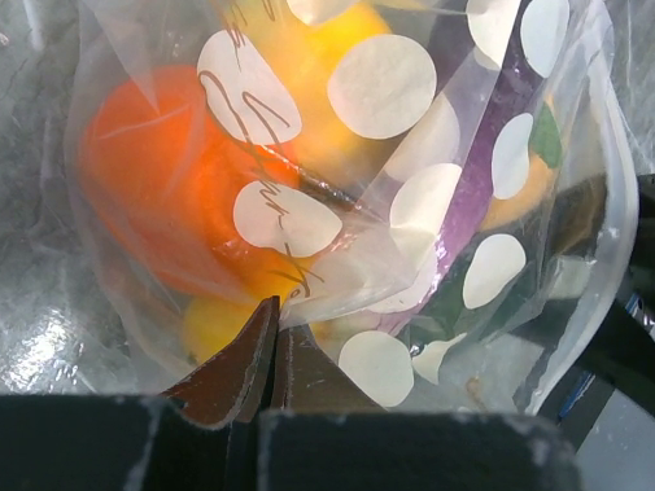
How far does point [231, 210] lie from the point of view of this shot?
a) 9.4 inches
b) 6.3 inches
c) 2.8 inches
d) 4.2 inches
b
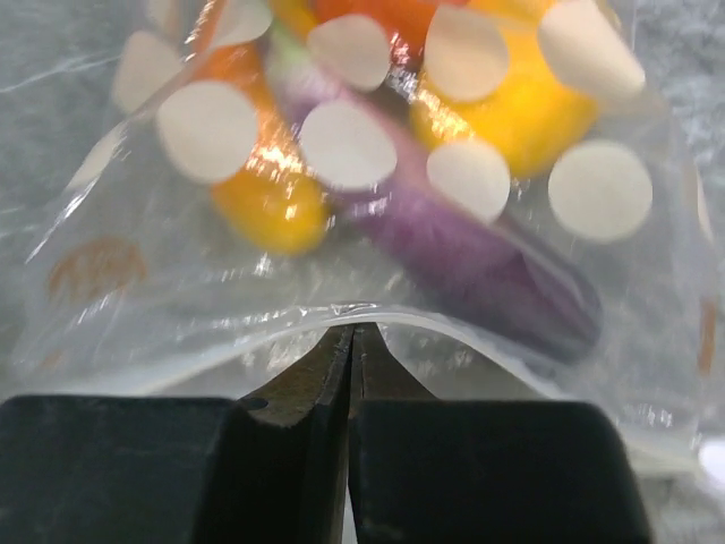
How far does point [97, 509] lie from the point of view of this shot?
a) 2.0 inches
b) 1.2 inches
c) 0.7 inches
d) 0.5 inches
b
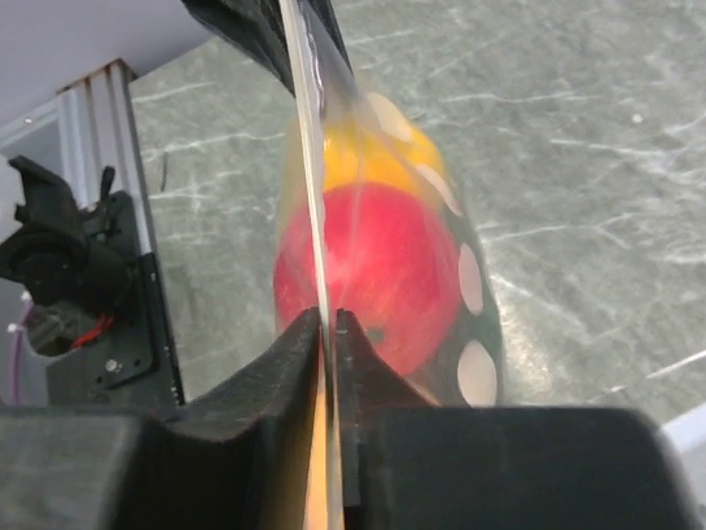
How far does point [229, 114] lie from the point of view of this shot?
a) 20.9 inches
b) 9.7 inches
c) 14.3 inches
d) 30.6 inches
a
